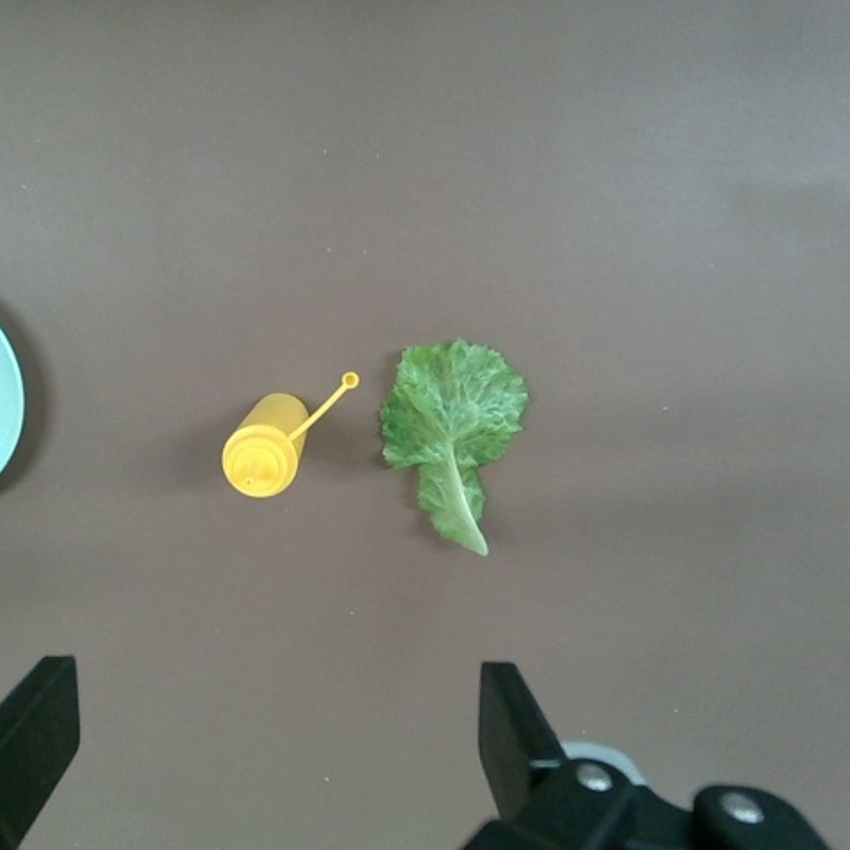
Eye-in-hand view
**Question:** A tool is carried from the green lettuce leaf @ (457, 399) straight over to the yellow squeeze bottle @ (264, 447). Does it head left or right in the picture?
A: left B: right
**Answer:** A

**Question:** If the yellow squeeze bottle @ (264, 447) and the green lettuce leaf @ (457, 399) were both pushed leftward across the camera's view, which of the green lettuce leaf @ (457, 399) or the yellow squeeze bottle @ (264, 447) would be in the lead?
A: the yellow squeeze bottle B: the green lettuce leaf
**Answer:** A

